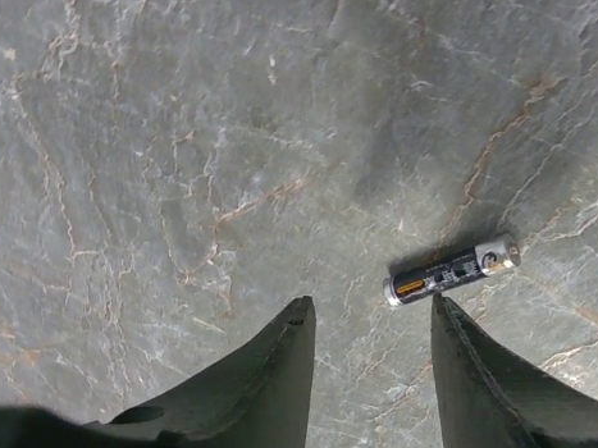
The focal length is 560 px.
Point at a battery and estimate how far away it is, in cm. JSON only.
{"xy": [491, 257], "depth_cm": 15.0}
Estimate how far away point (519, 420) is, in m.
0.069
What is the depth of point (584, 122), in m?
0.130
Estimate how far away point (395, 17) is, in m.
0.126
